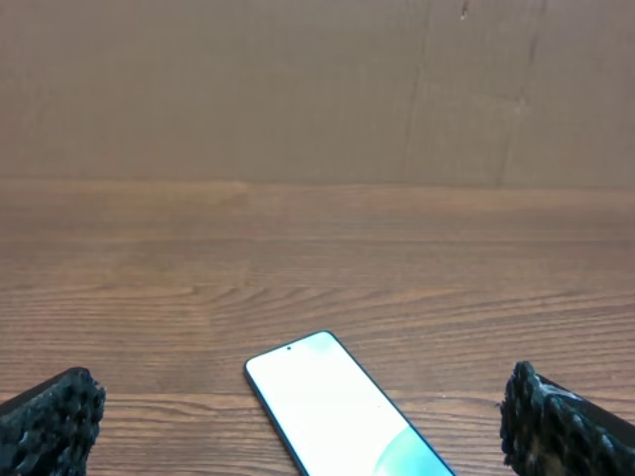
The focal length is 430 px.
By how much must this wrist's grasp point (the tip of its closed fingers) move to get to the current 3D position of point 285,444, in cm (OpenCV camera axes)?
(-1.7, 9.4, 16.9)

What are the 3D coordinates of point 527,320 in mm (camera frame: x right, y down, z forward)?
(182, 72, 376)

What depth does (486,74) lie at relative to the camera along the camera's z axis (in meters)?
0.564

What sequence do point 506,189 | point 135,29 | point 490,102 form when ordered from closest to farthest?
point 135,29
point 490,102
point 506,189

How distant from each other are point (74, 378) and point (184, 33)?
1.736 feet

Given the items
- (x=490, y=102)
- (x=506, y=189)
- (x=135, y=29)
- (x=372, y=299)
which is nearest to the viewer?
(x=372, y=299)

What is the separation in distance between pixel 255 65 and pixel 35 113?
302mm

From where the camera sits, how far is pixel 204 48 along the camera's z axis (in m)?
0.530

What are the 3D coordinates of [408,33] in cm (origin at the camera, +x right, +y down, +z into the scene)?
(11.2, -25.4, 53.5)

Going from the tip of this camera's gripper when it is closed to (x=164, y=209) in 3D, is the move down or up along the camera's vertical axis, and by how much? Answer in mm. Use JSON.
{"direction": "up", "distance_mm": 69}

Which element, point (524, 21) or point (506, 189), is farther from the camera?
point (506, 189)

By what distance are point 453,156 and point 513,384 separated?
562 mm

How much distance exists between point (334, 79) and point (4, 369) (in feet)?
1.524

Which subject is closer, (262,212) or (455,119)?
(262,212)

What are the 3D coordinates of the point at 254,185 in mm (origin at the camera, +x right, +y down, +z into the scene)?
(-88, -73, 601)

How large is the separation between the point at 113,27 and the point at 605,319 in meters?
0.614

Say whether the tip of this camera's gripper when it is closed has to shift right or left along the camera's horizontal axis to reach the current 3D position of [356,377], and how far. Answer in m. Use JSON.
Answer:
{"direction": "right", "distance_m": 0.031}

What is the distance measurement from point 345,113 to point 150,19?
267mm

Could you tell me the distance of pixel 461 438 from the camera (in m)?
0.274

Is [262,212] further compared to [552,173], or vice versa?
[552,173]

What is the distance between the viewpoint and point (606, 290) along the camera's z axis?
16.58 inches

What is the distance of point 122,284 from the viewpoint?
0.394 m

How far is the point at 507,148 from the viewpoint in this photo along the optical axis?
2.011 ft

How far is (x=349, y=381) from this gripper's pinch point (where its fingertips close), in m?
0.216

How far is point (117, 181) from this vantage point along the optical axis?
597 millimetres

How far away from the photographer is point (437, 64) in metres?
0.554

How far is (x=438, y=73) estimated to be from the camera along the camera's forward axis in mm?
559
